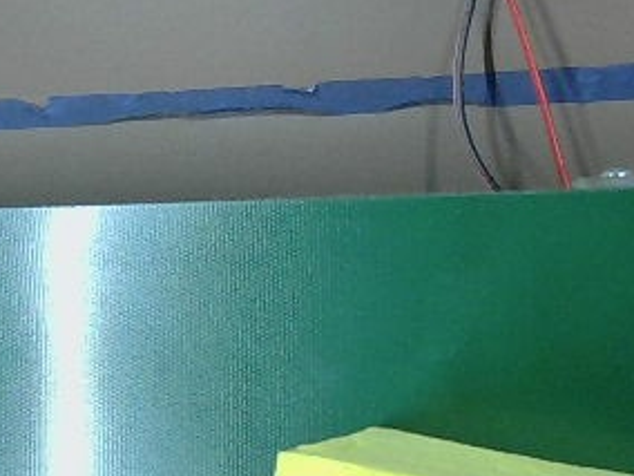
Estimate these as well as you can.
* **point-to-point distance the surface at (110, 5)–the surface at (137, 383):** 14.4cm.
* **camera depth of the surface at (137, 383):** 24.3cm.
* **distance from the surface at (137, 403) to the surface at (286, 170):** 9.8cm.
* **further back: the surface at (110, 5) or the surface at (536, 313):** The surface at (110, 5).
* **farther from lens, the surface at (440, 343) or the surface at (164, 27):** The surface at (164, 27).
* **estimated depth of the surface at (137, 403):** 24.3cm.
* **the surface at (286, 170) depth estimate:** 31.4cm.
